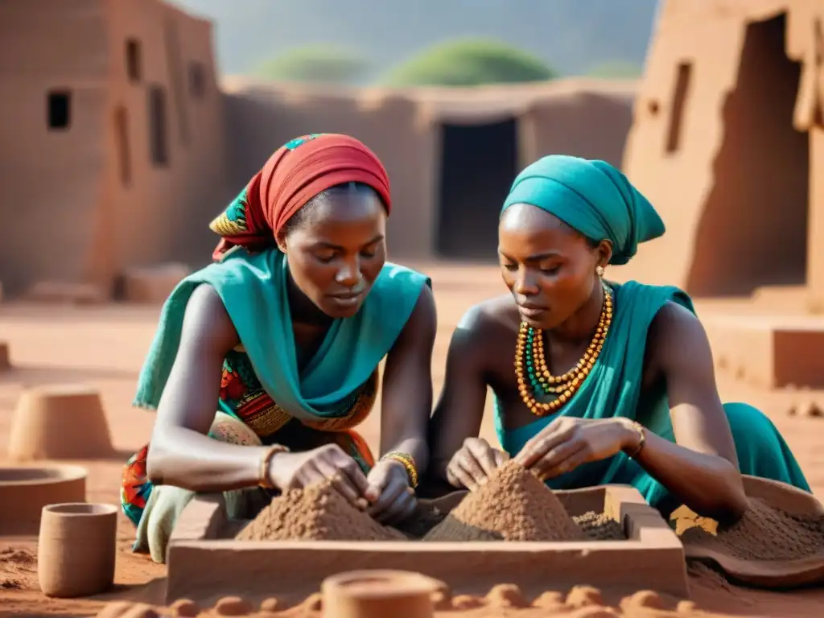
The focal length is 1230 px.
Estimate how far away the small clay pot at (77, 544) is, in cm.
317.6
